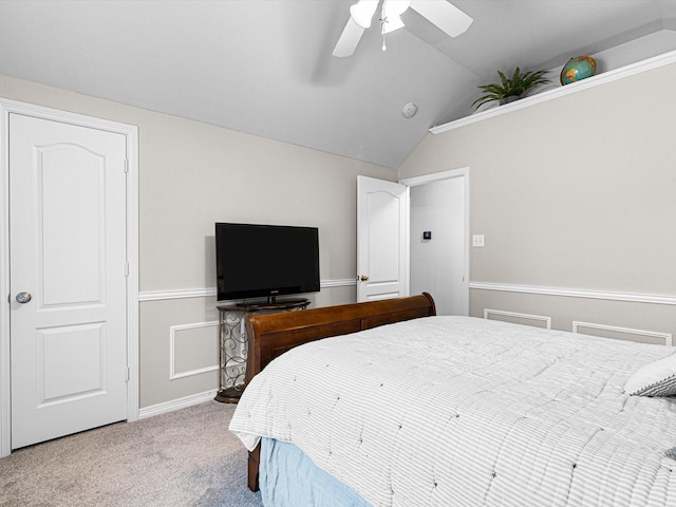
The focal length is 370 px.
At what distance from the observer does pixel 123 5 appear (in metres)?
2.14

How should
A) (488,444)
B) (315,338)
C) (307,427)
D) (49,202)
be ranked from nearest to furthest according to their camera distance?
(488,444) < (307,427) < (315,338) < (49,202)

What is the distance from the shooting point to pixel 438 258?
5.14 m

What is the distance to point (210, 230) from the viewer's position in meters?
3.03

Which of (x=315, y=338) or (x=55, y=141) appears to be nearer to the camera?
(x=315, y=338)

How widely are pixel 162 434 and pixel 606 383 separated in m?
2.52

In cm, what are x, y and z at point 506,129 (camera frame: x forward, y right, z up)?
(339, 155, 114)

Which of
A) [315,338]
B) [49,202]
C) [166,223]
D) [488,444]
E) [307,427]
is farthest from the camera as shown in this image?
[166,223]

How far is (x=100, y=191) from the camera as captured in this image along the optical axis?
253 centimetres

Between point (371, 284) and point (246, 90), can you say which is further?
point (371, 284)

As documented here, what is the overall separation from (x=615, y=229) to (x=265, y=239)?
8.93ft

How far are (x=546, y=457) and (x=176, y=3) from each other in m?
2.81

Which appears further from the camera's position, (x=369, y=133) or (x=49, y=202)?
(x=369, y=133)

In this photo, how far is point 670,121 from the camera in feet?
8.30

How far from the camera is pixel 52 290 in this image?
93.2 inches

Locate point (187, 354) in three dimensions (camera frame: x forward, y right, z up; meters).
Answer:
(2.93, -1.19, -0.80)

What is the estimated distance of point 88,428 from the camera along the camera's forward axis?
250 centimetres

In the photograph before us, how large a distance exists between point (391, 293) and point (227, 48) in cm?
283

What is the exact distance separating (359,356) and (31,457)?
7.03 ft

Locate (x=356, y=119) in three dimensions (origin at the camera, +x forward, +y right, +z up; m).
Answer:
(3.59, 0.18, 1.30)

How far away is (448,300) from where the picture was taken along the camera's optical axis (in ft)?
16.6

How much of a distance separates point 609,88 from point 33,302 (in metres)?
4.28

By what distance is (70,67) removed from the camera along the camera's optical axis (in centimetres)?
231
